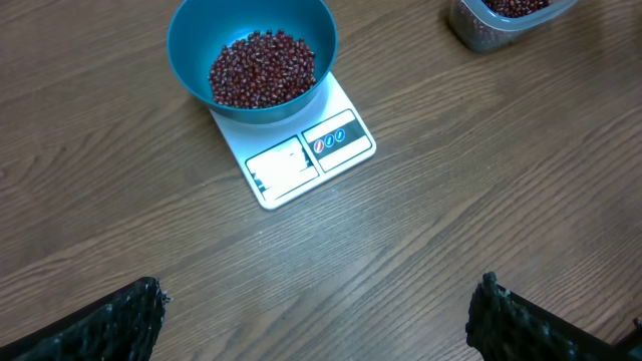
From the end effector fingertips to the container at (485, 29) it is 42.7 cm.
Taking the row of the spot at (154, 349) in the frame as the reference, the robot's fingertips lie above it.
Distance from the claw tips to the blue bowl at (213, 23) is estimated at 36.4 cm.
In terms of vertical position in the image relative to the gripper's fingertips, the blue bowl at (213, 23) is further up.
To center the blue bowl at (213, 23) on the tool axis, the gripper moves 12.3 cm left and 7.1 cm up.
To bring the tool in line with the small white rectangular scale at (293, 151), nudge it left.
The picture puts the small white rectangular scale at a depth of 37.4 cm.
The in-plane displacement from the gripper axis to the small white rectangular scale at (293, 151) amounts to 3.3 cm left and 6.2 cm down.
